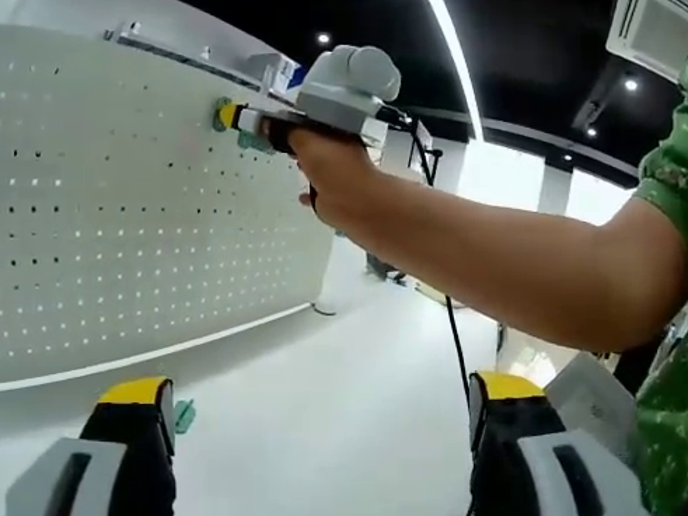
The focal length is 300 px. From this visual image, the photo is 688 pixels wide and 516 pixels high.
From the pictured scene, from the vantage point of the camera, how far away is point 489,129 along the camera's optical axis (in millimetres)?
4811

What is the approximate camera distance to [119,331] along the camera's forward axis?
27.5 cm

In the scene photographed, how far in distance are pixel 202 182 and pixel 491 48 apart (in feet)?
11.518

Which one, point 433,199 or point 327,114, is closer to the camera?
point 433,199

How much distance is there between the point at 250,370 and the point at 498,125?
531.8 cm

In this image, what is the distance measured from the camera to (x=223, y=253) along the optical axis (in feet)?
1.285

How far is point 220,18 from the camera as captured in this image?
2.173 meters

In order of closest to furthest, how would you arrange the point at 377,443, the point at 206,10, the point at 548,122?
the point at 377,443 → the point at 206,10 → the point at 548,122

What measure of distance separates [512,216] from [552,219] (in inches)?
1.28

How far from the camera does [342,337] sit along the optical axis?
55.5 cm

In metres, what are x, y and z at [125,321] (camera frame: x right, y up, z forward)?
(-0.260, -0.082, 0.281)

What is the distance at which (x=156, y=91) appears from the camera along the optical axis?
0.736 feet

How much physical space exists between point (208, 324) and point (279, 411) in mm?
175

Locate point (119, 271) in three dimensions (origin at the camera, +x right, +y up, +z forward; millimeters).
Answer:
(-246, -19, 260)

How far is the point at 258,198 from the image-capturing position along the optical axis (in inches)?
16.31

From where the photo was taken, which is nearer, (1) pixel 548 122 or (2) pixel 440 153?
(2) pixel 440 153

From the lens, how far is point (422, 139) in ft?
6.929
